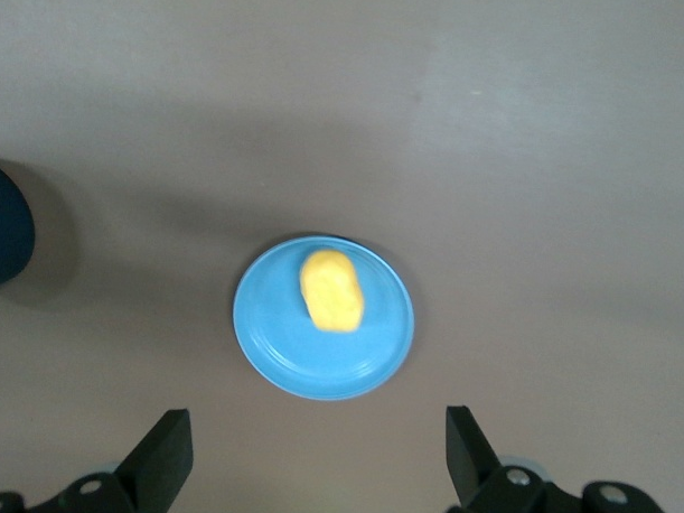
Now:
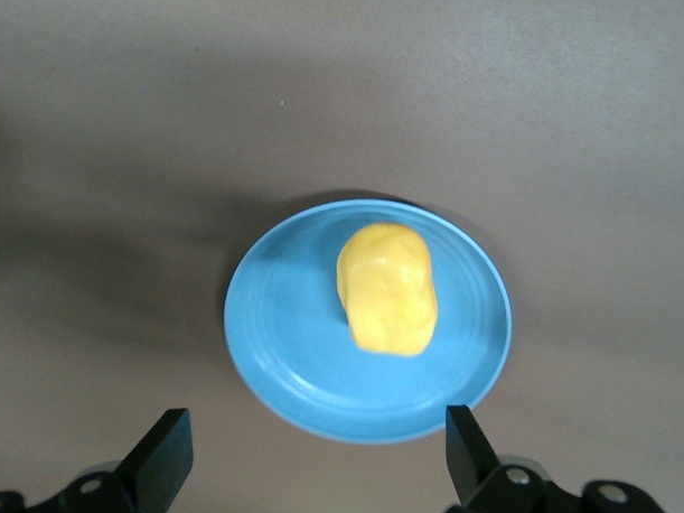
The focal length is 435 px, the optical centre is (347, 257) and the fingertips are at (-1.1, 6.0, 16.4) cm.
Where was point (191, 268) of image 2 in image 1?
[210, 285]
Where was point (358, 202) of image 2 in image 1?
[310, 238]
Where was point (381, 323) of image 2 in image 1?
[326, 308]
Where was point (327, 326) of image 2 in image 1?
[299, 319]
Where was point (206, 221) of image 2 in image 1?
[218, 254]
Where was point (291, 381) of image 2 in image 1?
[278, 359]
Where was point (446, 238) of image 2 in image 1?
[366, 257]
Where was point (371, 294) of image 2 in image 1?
[319, 292]
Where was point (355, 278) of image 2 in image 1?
[310, 283]
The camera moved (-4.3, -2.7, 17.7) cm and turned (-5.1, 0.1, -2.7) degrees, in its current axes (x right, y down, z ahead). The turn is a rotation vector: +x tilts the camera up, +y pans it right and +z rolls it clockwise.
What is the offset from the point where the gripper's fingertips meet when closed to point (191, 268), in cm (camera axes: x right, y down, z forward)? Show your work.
In image 1: (210, 285)
Lens distortion: small
With the camera's turn undone = (210, 285) rotated by (5.1, -0.1, 2.7) degrees = (209, 240)
Parallax in y = 240 - 268 = -28 px
Pixels from centre = 240 - 257 = -17 px
Depth = (focal length * move down - pixels from centre * move ahead) / parallax = (435 * (-2.7) - (-17) * 17.7) / (-28) = (-1174.5 - (-300.9)) / (-28) = -873.6 / (-28) = 31.2 cm
Right of the camera = (x - centre x) * depth / focal length = (191 - 347) * 31.2 / 435 = -11.2 cm
Down from the camera = (y - centre y) * depth / focal length = (268 - 257) * 31.2 / 435 = 0.8 cm
Offset = (right, down, depth) - fingertips = (-11.2, 0.8, 31.2) - (-1.1, 6.0, 16.4) = (-10.1, -5.2, 14.8) cm
If I closed now, would that point be between the fingertips? no
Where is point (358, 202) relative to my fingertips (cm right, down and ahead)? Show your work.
In image 1: (310, 238)
Lens distortion: small
With the camera's turn undone = (310, 238) rotated by (5.1, -0.1, 2.7) degrees = (311, 197)
Parallax in x = 311 - 358 = -47 px
Pixels from centre = 311 - 347 = -36 px
Depth = (focal length * move right - pixels from centre * move ahead) / parallax = (435 * (-4.3) - (-36) * 17.7) / (-47) = (-1870.5 - (-637.2)) / (-47) = -1233.3 / (-47) = 26.2 cm
Right of the camera = (x - centre x) * depth / focal length = (358 - 347) * 26.2 / 435 = 0.7 cm
Down from the camera = (y - centre y) * depth / focal length = (202 - 257) * 26.2 / 435 = -3.3 cm
Offset = (right, down, depth) - fingertips = (0.7, -3.3, 26.2) - (-1.1, 6.0, 16.4) = (1.8, -9.3, 9.8) cm
If I closed now, would that point be between the fingertips? no
